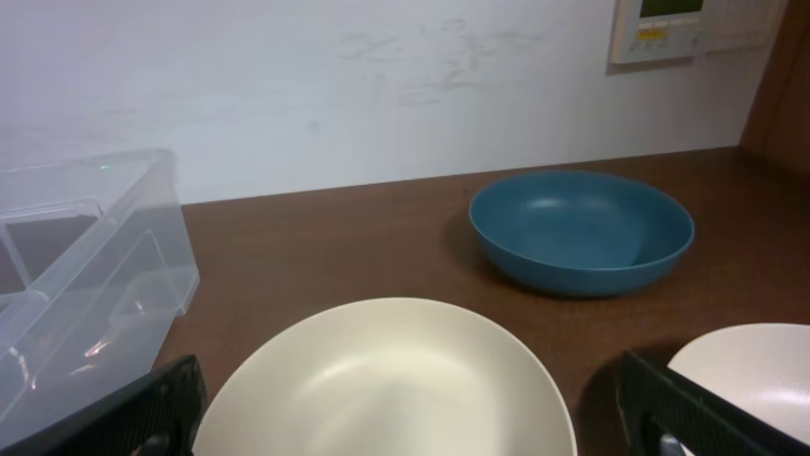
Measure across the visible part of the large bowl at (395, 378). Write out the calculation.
Actual span ≈ 19.1 cm
Edges: (232, 376), (549, 376)
Apparent span = 549 − 232 = 317 px
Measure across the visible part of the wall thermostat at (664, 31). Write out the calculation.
Actual span ≈ 12.2 cm
Edges: (615, 31), (701, 31)
Apparent span = 701 − 615 = 86 px
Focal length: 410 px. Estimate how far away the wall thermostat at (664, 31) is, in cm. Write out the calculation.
Distance = focal length × actual span / apparent span = 410 × 12.2 / 86 = 58.2 cm
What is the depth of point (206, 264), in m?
0.47
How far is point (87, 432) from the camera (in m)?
0.06
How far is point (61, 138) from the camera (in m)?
0.57
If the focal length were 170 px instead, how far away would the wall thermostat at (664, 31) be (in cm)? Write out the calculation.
Distance = focal length × actual span / apparent span = 170 × 12.2 / 86 = 24.1 cm
